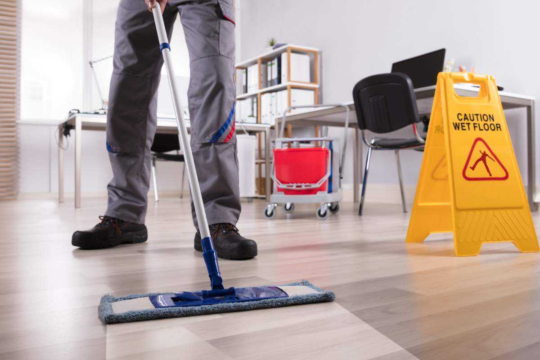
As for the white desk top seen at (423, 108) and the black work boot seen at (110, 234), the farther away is the white desk top.
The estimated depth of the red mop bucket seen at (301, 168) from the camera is 4.14m.
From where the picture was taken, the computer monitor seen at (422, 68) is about 4.73m away.
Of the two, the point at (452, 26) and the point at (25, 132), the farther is the point at (25, 132).
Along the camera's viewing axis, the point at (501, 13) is 4.53m out.
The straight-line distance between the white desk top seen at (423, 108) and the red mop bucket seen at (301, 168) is 0.98m.
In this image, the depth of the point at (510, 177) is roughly 2.89m.
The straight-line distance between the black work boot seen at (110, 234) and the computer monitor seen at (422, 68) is 2.55m.
